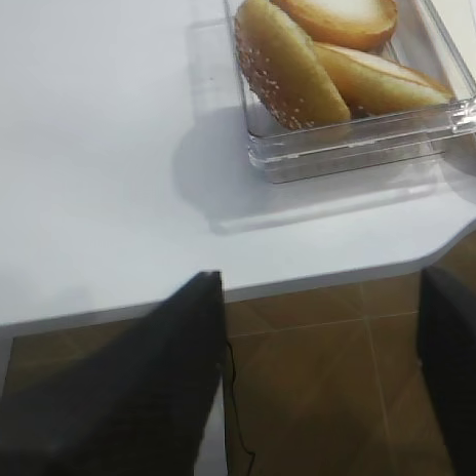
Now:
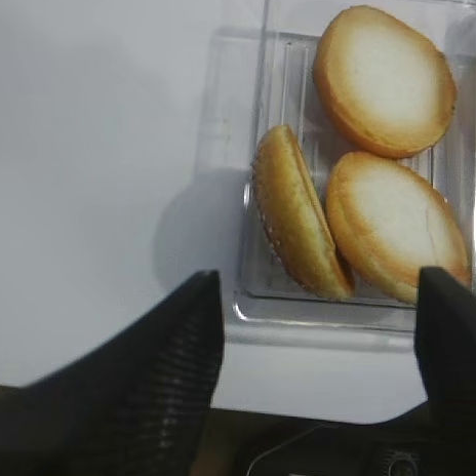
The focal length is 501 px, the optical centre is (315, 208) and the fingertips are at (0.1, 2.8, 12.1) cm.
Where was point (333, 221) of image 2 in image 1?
[324, 59]
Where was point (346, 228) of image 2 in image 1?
[338, 59]
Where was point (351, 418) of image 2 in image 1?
[398, 258]
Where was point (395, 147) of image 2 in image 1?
[354, 30]
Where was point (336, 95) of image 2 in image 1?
[292, 2]
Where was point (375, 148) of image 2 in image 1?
[337, 35]
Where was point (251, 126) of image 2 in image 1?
[235, 76]
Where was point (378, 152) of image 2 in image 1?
[341, 39]
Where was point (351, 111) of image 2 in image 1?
[308, 10]
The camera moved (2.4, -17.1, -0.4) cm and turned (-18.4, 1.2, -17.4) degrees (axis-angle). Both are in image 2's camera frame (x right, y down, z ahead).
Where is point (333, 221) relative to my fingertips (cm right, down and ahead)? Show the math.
Match in image 1: (324, 59)
Lens distortion: small
With the camera's turn undone = (324, 59) rotated by (18.4, -1.2, 17.4) degrees = (393, -129)
Shift in y = -129 - 221 = -350 px
Pixels from centre = -129 - 208 = -337 px
Depth = (focal length * move down - pixels from centre * move ahead) / shift = (501 * (-17.1) - (-337) * (-0.4)) / (-350) = (-8567.1 - 134.8) / (-350) = -8701.9 / (-350) = 24.9 cm
Right of the camera = (x - centre x) * depth / focal length = (333 - 315) * 24.9 / 501 = 0.9 cm
Down from the camera = (y - centre y) * depth / focal length = (221 - 208) * 24.9 / 501 = 0.6 cm
Offset = (right, down, depth) - fingertips = (0.9, 0.6, 24.9) - (0.1, 2.8, 12.1) = (0.8, -2.2, 12.8) cm
Would closing now pinch that exact spot? no
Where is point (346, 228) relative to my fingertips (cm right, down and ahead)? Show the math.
Match in image 1: (338, 59)
Lens distortion: small
With the camera's turn undone = (338, 59) rotated by (18.4, -1.2, 17.4) degrees = (408, -123)
Shift in y = -123 - 228 = -351 px
Pixels from centre = -123 - 208 = -331 px
Depth = (focal length * move down - pixels from centre * move ahead) / shift = (501 * (-17.1) - (-331) * (-0.4)) / (-351) = (-8567.1 - 132.4) / (-351) = -8699.5 / (-351) = 24.8 cm
Right of the camera = (x - centre x) * depth / focal length = (346 - 315) * 24.8 / 501 = 1.5 cm
Down from the camera = (y - centre y) * depth / focal length = (228 - 208) * 24.8 / 501 = 1.0 cm
Offset = (right, down, depth) - fingertips = (1.5, 1.0, 24.8) - (0.1, 2.8, 12.1) = (1.4, -1.8, 12.7) cm
Would closing now pinch that exact spot? no
